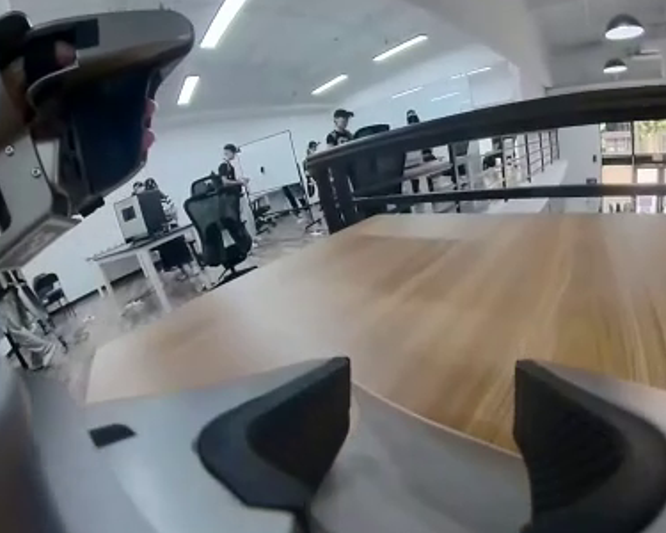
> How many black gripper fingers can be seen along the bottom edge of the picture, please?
There are two black gripper fingers along the bottom edge.
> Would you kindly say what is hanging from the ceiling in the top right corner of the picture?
Those are dome-shaped pendant lamps.
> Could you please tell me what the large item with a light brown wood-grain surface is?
A wooden tabletop
> Depth of the spot at (421, 269) from the viewer? Answer in m.
approximately 0.42 meters
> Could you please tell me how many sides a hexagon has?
A hexagon has six sides.
